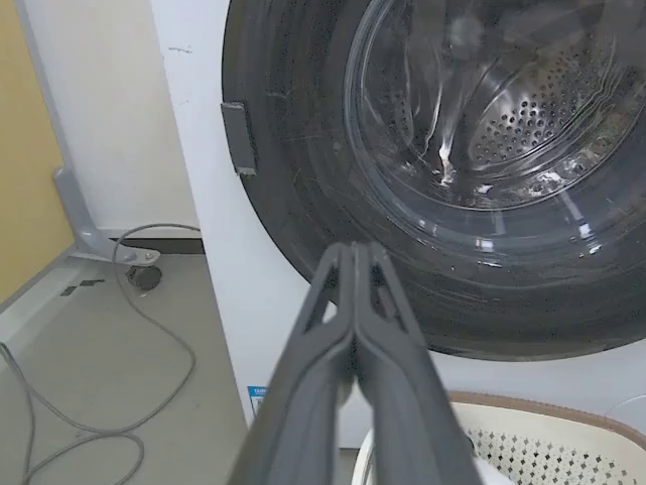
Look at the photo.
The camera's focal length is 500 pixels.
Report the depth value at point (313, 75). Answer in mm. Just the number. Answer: 408
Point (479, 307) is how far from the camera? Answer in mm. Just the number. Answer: 482
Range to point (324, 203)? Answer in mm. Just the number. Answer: 456
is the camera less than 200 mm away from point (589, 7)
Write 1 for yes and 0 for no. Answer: 0
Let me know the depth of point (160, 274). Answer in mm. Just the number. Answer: 1134
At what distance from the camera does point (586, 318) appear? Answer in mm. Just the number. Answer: 464
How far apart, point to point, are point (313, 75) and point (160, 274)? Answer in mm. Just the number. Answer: 834
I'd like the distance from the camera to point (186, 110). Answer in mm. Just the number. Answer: 443
